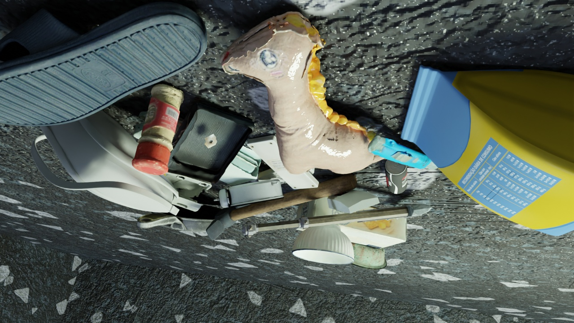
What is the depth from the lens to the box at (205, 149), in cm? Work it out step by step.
Opposite edges: (181, 133), (250, 151)
Real size across the line of sight ≈ 10.7 cm
Size in pixels = √((250 − 181)² + (151 − 133)²) = 71 px
Focal length ≈ 410 px
Depth = focal length × real size ÷ size in pixels = 410 × 10.7 ÷ 71 = 61.8 cm
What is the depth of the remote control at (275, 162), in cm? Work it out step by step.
Opposite edges: (256, 138), (313, 187)
Real size across the line of sight ≈ 11.9 cm
Size in pixels = √((313 − 256)² + (187 − 138)²) = 75 px
Depth = focal length × real size ÷ size in pixels = 410 × 11.9 ÷ 75 = 65.1 cm
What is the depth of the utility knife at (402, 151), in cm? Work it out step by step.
Opposite edges: (370, 142), (436, 168)
Real size across the line of sight ≈ 9.4 cm
Size in pixels = √((436 − 370)² + (168 − 142)²) = 71 px
Depth = focal length × real size ÷ size in pixels = 410 × 9.4 ÷ 71 = 54.3 cm
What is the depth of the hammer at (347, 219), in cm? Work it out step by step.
Opposite edges: (243, 230), (431, 208)
Real size across the line of sight ≈ 32.1 cm
Size in pixels = √((431 − 243)² + (230 − 208)²) = 189 px
Depth = focal length × real size ÷ size in pixels = 410 × 32.1 ÷ 189 = 69.6 cm
